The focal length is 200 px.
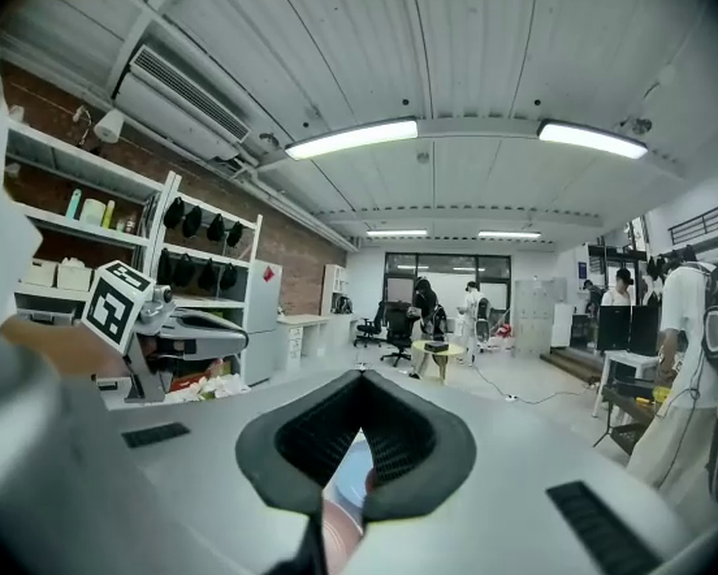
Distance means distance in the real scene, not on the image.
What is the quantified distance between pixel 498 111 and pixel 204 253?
2913mm

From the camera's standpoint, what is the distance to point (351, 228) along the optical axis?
4680 millimetres

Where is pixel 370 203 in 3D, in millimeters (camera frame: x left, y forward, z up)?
(-199, 3388, 1520)

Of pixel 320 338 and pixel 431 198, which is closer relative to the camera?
pixel 431 198

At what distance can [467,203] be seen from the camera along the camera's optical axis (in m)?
2.893

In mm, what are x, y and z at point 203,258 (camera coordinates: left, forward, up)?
(1381, 1486, 240)

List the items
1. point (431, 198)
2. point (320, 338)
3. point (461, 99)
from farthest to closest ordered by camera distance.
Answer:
point (320, 338)
point (431, 198)
point (461, 99)

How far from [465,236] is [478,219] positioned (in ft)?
5.174

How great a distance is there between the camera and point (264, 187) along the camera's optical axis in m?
2.322

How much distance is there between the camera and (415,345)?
219.3 centimetres

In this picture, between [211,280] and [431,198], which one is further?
[431,198]

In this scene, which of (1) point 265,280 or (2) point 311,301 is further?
(2) point 311,301

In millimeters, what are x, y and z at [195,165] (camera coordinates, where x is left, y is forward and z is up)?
(1931, 1683, 1389)

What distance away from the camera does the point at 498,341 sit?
404.2cm

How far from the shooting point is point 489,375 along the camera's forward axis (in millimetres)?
2837

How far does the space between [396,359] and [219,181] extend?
4073 millimetres

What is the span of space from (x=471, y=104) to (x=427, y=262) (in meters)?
4.168

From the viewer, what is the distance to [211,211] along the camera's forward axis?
1.480 metres

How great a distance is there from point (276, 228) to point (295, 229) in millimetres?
540

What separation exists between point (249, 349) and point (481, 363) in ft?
13.218

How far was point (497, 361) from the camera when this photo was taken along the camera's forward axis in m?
3.561

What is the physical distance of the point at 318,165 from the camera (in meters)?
2.391

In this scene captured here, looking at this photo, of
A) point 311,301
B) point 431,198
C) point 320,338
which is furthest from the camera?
point 311,301
